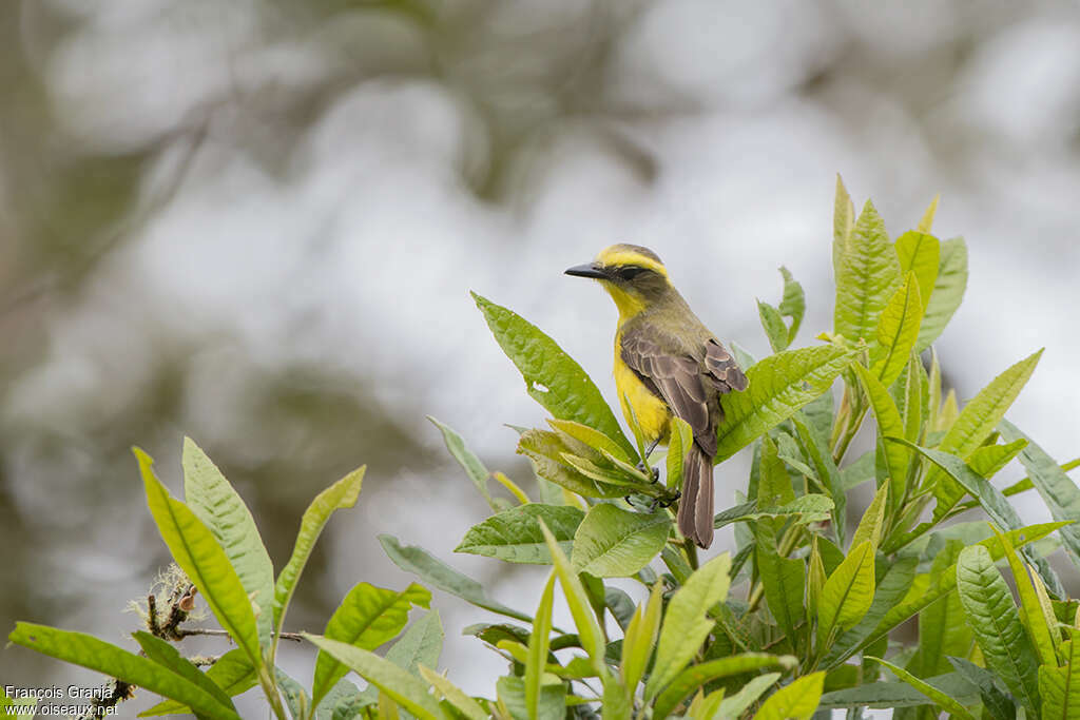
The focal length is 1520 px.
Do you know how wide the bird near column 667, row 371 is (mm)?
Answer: 50
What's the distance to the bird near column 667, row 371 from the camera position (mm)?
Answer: 630
